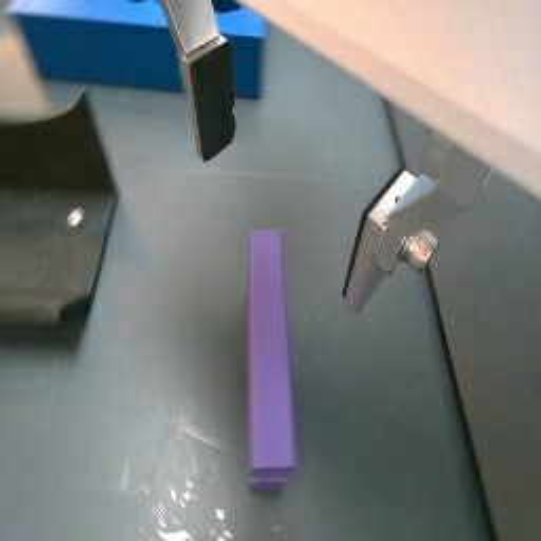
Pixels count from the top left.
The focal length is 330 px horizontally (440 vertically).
By my estimate, the surface at 332,495 is 7.4 inches from the camera.
By my estimate, the surface at 379,227 is 4.1 inches from the camera.
Seen from the camera, the surface at 487,444 lies at a depth of 7.6 inches.
The estimated depth of the surface at 201,258 from the camera is 9.9 inches.
From the lens, the surface at 87,244 is about 9.6 inches away.
Relative to the camera, the surface at 75,286 sits at a depth of 8.9 inches.
The surface at 39,58 sits 12.5 inches from the camera.
